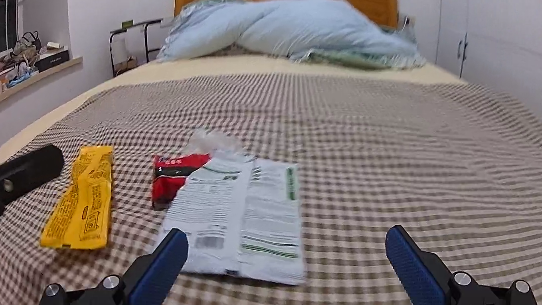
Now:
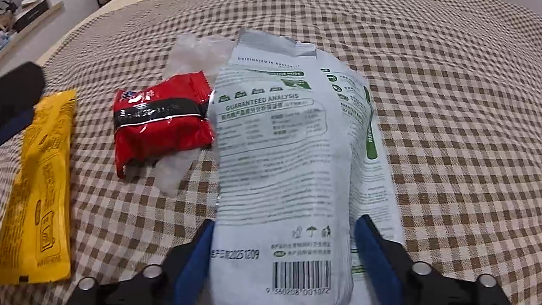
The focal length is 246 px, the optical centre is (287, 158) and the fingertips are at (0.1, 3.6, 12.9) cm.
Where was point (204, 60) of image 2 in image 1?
[209, 146]
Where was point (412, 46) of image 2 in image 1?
[353, 139]
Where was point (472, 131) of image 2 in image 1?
[381, 192]
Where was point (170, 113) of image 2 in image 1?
[188, 175]
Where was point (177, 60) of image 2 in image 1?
[192, 144]
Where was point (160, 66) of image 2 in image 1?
[178, 146]
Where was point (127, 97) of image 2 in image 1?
[162, 160]
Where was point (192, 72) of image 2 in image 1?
[202, 153]
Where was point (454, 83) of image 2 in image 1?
[378, 163]
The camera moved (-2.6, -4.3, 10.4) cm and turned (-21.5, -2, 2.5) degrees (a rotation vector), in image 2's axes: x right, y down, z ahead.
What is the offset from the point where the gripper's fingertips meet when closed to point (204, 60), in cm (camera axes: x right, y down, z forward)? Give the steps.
In image 1: (209, 146)
Lens distortion: too large to triangulate
Estimated depth ≈ 17.3 cm
Right of the camera ≈ -6.5 cm
Down from the camera ≈ -7.7 cm
From the fingertips = (right, down, depth) - fingertips = (-6.5, -7.7, 17.3) - (0.1, 3.6, 12.9) = (-6.6, -11.3, 4.4) cm
Between the fingers? no
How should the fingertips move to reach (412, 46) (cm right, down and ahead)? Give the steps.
In image 1: (353, 139)
Lens distortion: too large to triangulate
Estimated depth ≈ 21.8 cm
Right of the camera ≈ 13.3 cm
Down from the camera ≈ -12.0 cm
From the fingertips = (right, down, depth) - fingertips = (13.3, -12.0, 21.8) - (0.1, 3.6, 12.9) = (13.2, -15.6, 8.9) cm
Between the fingers? no
